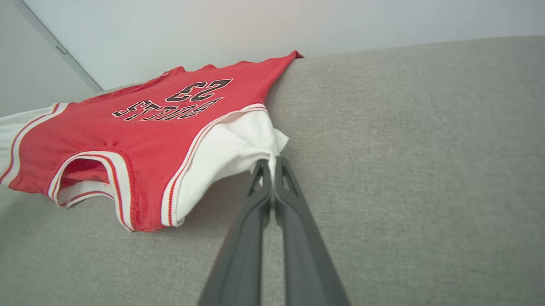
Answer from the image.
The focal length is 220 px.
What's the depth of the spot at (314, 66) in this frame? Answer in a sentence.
The spot at (314, 66) sits about 35.0 cm away.
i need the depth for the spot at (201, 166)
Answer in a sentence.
It's about 16.2 cm away.
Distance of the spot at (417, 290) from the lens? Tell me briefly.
Roughly 13.2 cm.
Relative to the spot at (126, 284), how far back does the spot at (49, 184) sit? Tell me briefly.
Around 6.4 cm, I think.
